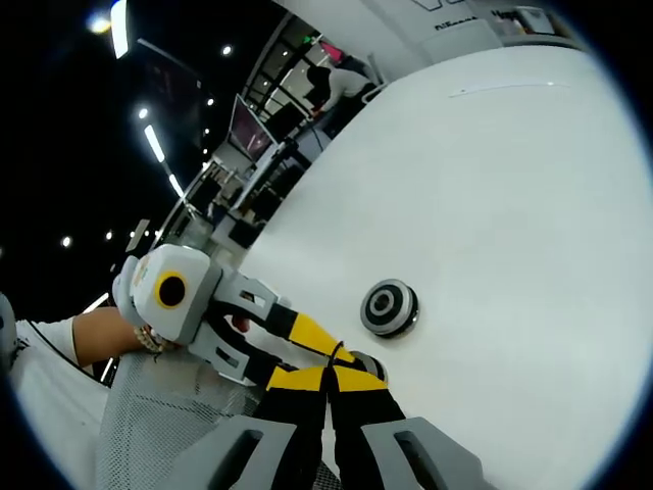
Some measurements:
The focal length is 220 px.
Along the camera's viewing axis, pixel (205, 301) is 15.4 cm out.
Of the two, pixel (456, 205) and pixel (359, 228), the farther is pixel (359, 228).
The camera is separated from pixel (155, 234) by 422.5 cm.
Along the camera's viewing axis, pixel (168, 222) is 436.9 cm out.
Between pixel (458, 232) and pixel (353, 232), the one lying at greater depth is pixel (353, 232).
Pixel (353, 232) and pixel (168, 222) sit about 592.5 cm from each other.
